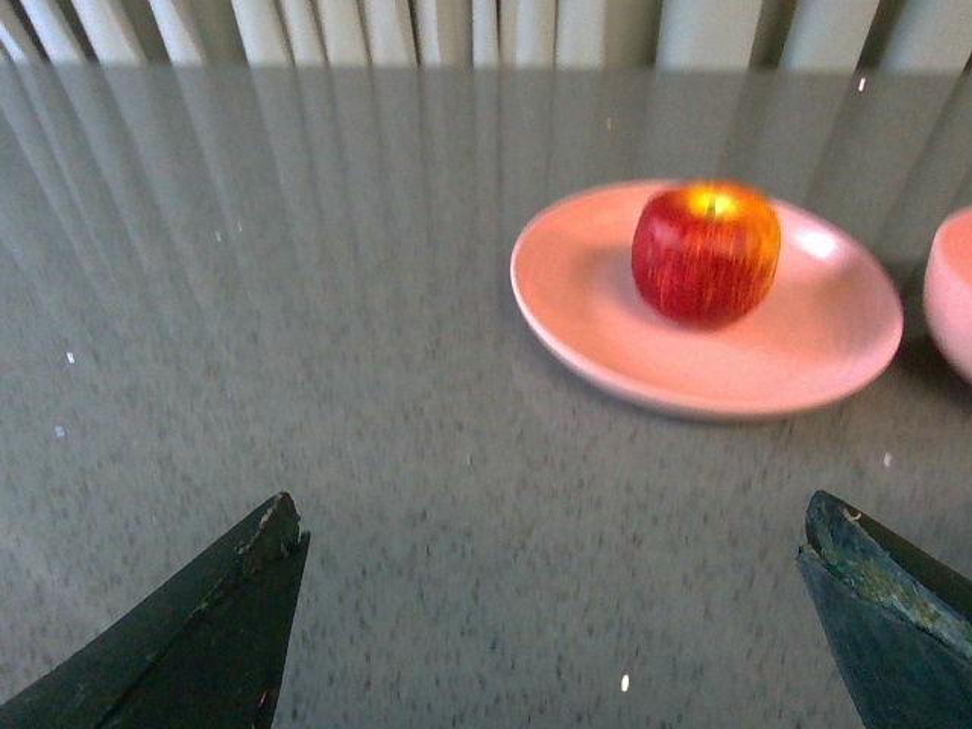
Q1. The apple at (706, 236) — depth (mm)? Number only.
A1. 272

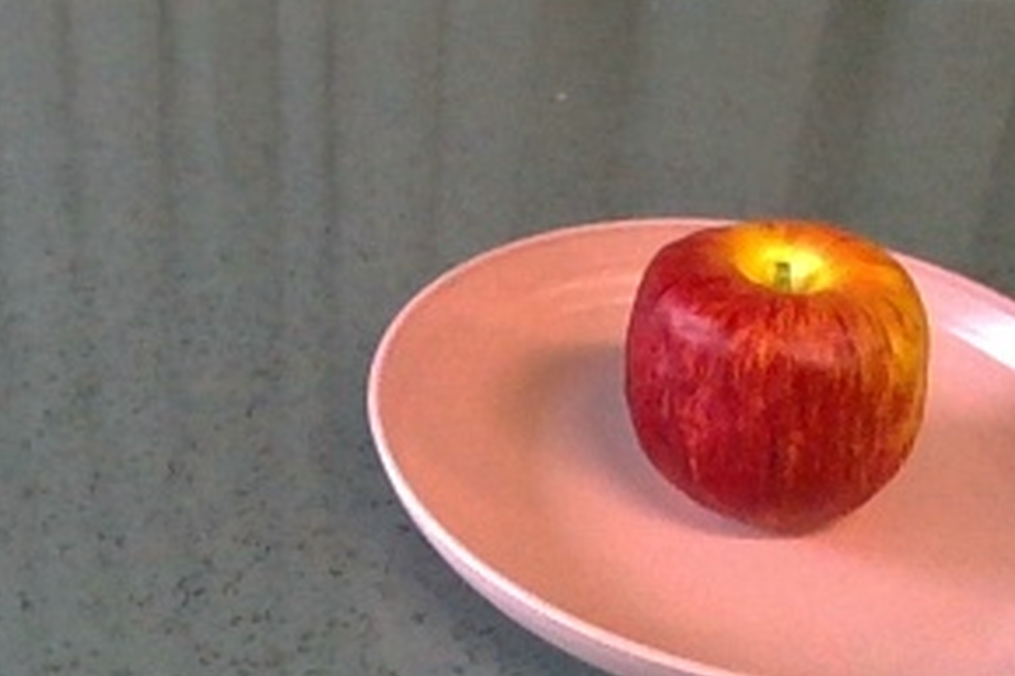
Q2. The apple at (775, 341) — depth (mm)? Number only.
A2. 302

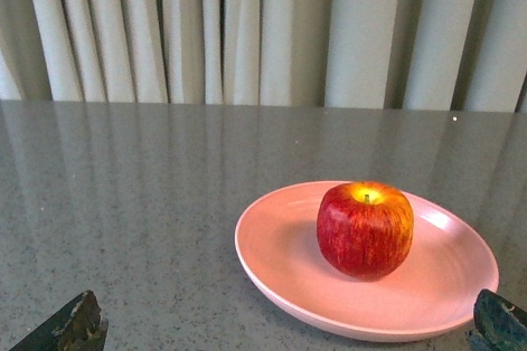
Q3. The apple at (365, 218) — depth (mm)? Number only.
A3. 303

